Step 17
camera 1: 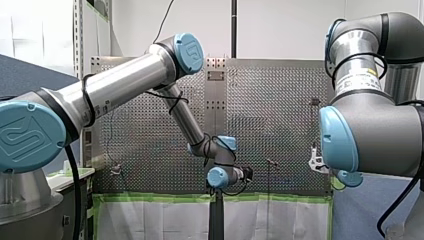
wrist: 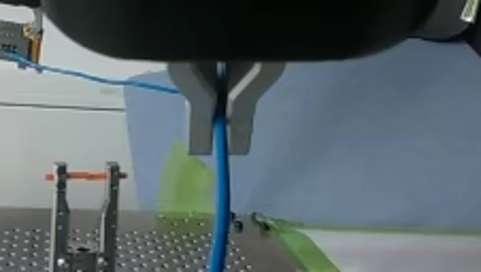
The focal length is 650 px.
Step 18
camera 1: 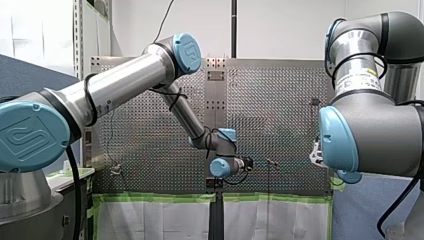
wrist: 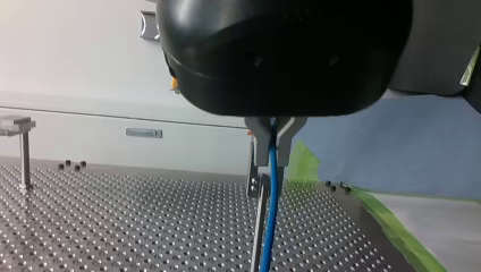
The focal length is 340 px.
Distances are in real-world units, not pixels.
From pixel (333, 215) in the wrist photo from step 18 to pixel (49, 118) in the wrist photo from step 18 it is 977 millimetres.
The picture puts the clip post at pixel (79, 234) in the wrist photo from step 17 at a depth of 647 millimetres.
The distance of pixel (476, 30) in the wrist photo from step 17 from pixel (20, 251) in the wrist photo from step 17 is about 970 millimetres.
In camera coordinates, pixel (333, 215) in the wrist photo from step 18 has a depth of 555 millimetres.
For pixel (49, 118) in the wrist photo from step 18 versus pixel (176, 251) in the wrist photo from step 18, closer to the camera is pixel (176, 251) in the wrist photo from step 18.
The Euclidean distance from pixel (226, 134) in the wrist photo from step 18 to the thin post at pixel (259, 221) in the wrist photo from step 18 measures 855 millimetres.
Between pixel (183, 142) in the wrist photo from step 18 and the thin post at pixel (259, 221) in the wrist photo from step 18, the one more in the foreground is the thin post at pixel (259, 221) in the wrist photo from step 18.
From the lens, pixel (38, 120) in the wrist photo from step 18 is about 1116 millimetres away.
